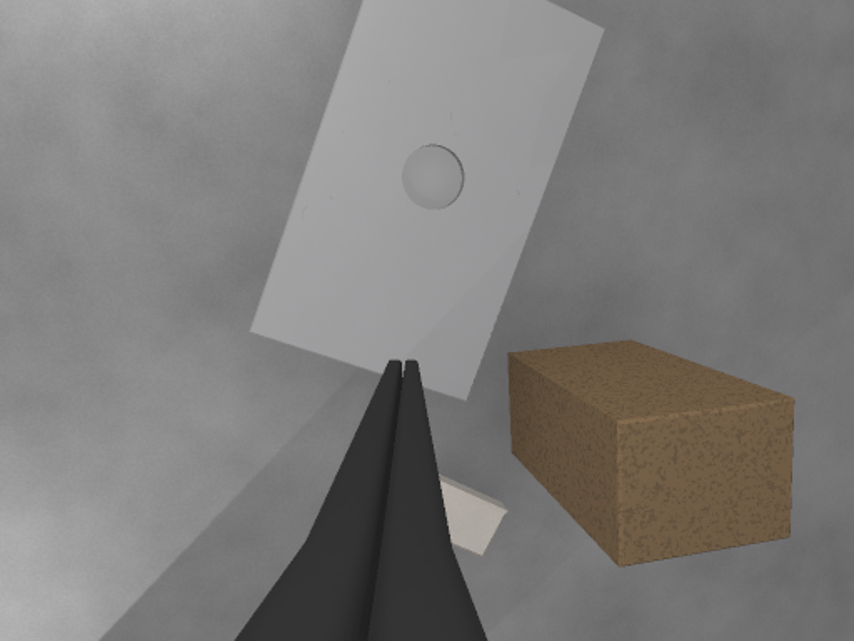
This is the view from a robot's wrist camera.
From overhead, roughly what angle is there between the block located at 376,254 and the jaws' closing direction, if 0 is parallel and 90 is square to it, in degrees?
70°
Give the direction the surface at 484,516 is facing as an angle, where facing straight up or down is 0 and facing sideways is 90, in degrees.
1°
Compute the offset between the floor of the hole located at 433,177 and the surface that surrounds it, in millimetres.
3 mm
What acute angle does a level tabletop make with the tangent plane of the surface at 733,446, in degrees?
0°
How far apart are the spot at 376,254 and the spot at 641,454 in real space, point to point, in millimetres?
96 mm
